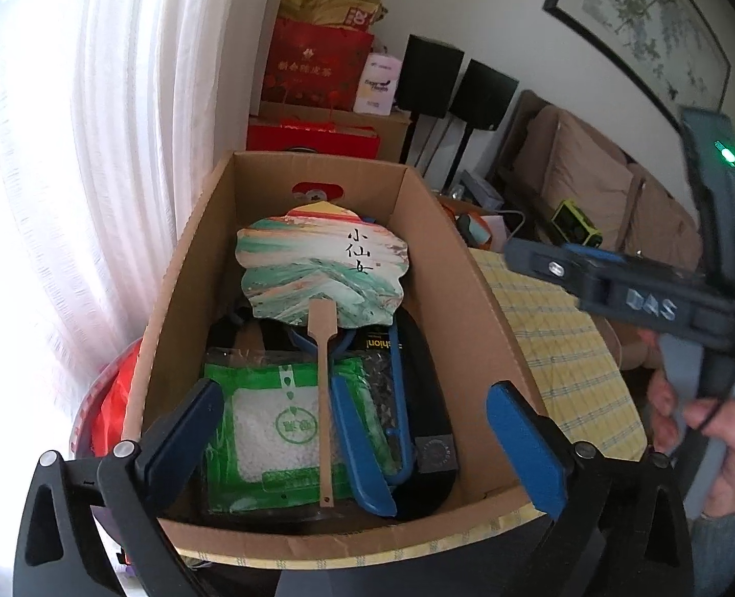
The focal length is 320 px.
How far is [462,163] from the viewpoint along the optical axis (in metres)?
1.196

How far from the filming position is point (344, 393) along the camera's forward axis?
229 mm

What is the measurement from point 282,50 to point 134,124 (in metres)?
0.475

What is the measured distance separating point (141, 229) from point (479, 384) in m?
0.399

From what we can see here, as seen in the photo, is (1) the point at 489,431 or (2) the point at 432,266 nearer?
(1) the point at 489,431

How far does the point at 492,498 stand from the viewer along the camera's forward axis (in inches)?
5.01

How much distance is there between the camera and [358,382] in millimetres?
260

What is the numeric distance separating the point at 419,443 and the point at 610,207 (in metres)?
1.291

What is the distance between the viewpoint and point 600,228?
0.976 meters

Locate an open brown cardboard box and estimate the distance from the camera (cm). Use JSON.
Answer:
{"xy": [464, 290], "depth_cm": 26.1}

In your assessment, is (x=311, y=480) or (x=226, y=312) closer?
(x=311, y=480)

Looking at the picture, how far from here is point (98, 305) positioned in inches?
11.94

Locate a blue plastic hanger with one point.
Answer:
(357,438)

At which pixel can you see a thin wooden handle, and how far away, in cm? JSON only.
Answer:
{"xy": [324, 405], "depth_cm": 21.9}

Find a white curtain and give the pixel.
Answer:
(76, 167)

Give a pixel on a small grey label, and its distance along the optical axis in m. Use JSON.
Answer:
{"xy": [436, 455], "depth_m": 0.236}

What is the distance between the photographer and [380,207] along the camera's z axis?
0.424 metres

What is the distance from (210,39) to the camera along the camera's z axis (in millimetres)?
202

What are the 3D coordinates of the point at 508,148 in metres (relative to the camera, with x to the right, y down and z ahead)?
(0.571, -0.596, 1.071)

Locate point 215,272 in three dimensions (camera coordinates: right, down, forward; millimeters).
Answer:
(-149, -25, 283)

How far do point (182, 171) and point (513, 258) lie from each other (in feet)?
1.131

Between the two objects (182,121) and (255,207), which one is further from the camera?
(255,207)
